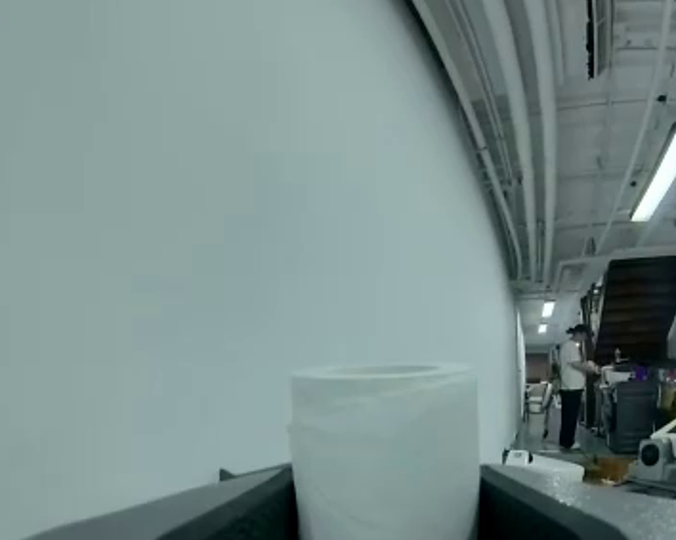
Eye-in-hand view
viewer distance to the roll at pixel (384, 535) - 51 millimetres
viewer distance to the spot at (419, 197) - 745 millimetres
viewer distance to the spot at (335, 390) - 63 millimetres
